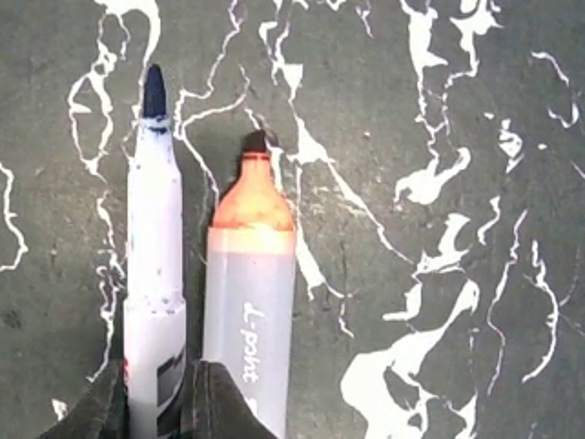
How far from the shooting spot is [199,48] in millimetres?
197

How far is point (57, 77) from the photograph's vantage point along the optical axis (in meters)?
0.192

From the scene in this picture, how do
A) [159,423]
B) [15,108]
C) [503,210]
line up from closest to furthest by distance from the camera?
[159,423] → [15,108] → [503,210]

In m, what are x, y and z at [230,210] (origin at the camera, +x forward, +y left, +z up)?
(0.189, 0.017, 0.002)

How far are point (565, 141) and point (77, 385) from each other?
0.503 ft

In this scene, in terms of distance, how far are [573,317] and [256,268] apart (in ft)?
0.314

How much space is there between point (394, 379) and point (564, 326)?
51mm

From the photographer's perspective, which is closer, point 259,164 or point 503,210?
point 259,164

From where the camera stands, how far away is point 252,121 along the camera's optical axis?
0.200 meters

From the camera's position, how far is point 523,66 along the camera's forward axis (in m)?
0.211

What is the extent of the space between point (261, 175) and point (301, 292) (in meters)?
0.036

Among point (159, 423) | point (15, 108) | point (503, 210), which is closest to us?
point (159, 423)

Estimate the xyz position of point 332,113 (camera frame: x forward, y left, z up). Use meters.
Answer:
(0.203, -0.010, 0.029)

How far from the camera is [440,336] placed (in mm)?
210

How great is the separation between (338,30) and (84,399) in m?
0.130

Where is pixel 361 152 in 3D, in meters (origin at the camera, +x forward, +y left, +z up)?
(0.205, -0.018, 0.018)

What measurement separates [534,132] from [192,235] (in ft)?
0.327

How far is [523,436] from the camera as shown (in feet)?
0.704

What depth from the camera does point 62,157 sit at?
0.192 m

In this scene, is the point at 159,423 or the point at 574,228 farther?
the point at 574,228

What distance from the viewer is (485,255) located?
21.1 centimetres

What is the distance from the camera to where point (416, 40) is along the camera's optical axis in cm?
20.6

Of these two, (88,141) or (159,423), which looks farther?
(88,141)
